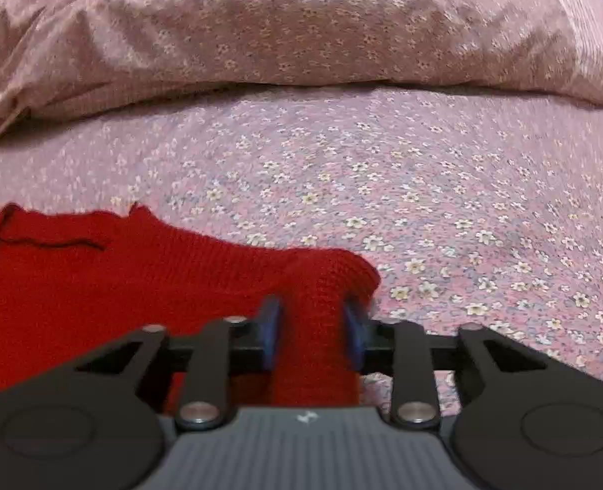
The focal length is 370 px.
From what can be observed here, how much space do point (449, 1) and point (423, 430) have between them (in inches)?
17.89

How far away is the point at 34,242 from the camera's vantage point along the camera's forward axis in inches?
9.00

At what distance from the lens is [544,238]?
0.702 ft

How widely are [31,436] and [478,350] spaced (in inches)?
3.62

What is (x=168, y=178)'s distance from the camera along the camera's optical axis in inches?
11.25

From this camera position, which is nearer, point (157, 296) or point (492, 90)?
point (157, 296)

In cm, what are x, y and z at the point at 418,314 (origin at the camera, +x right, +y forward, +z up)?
(5.9, 18.1, -3.6)

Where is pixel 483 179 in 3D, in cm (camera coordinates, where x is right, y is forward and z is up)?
(14.4, 26.6, 5.0)

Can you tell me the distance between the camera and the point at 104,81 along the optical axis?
0.37 meters

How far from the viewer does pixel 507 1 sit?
362 millimetres

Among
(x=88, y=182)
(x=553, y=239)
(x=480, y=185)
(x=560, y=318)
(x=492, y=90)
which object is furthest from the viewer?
(x=492, y=90)

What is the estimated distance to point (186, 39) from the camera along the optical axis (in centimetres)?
34.8

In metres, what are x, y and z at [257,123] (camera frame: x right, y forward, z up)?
(-0.044, 0.350, 0.119)

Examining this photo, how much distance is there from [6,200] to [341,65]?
391 mm

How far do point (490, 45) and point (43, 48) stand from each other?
54.4cm

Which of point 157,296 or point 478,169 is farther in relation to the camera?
point 478,169

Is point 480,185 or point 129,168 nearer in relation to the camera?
point 480,185

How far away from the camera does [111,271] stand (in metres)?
0.20

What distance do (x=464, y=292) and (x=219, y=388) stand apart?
0.528 feet

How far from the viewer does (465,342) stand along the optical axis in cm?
8.3

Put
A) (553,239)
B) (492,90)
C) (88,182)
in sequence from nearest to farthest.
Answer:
(553,239)
(88,182)
(492,90)

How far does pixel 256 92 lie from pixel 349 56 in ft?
0.38

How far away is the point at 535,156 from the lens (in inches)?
11.45
